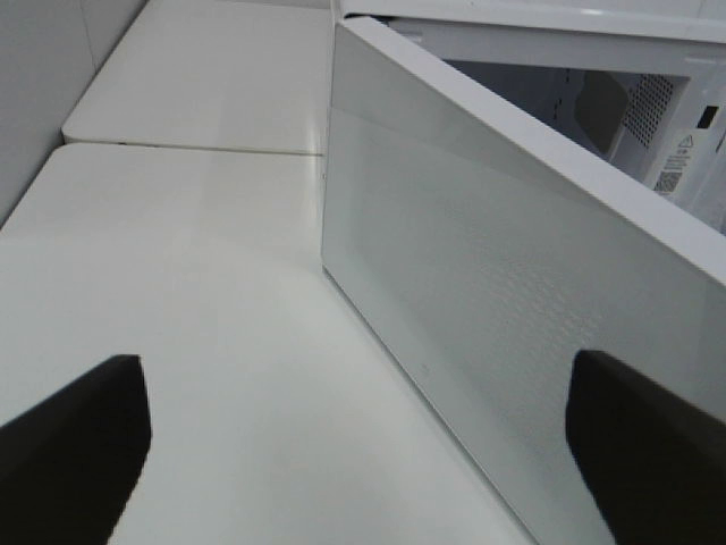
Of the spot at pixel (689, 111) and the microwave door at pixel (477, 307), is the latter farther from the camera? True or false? False.
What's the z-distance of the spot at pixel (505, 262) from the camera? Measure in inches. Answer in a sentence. The depth of the spot at pixel (505, 262) is 13.0 in.
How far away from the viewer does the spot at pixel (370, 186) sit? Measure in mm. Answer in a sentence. The distance from the camera to the spot at pixel (370, 186) is 440 mm.
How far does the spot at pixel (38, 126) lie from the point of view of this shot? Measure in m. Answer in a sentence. The estimated depth of the spot at pixel (38, 126) from the camera is 0.665 m.
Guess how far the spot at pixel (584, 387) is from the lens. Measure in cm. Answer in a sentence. Relative to the camera, the spot at pixel (584, 387) sits at a depth of 11.3 cm.
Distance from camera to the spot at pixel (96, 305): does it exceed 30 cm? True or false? True.
